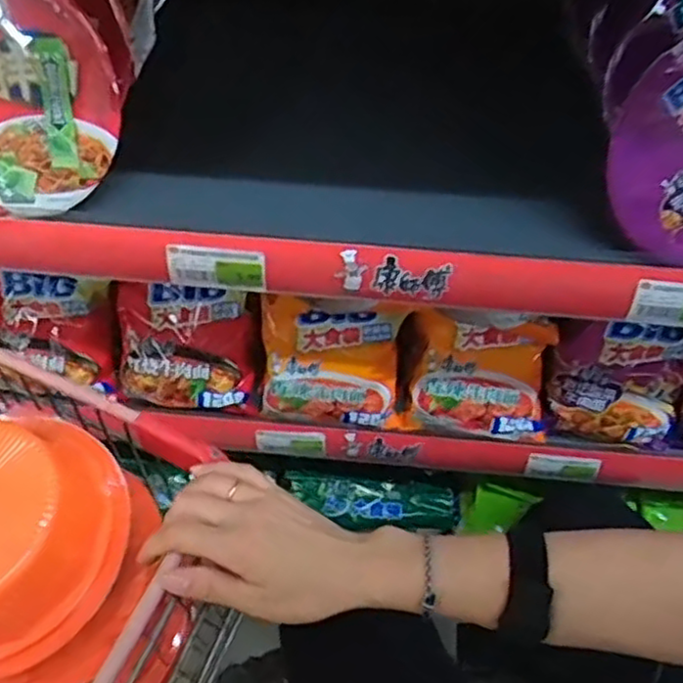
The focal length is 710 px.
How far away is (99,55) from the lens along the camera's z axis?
0.510 m

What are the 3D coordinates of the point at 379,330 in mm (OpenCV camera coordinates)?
(39, -12, 727)

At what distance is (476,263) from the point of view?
55.1cm

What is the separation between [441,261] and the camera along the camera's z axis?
21.78 inches

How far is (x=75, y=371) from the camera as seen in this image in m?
0.760

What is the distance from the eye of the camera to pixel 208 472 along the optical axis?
470mm

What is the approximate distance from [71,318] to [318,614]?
0.460 meters

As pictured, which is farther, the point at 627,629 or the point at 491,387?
the point at 491,387

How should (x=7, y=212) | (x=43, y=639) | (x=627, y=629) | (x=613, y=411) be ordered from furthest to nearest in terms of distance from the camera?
(x=613, y=411) → (x=7, y=212) → (x=43, y=639) → (x=627, y=629)

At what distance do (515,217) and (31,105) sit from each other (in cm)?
37.9

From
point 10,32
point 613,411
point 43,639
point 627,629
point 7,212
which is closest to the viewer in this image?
point 627,629

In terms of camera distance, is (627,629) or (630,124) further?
(630,124)

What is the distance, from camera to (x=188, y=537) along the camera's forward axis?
1.420 ft

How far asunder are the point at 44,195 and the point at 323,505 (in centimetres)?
51.0

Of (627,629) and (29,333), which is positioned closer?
(627,629)

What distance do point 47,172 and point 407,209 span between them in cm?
28.7

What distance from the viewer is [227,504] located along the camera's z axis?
44.8cm

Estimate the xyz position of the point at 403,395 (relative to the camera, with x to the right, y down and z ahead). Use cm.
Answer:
(6.9, 6.1, 78.5)

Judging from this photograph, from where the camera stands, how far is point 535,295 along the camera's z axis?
0.559m

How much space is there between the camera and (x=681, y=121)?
1.645ft

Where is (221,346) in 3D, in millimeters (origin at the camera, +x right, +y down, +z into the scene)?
(-128, 6, 751)

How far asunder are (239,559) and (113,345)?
0.409 metres

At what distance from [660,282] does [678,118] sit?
119 mm
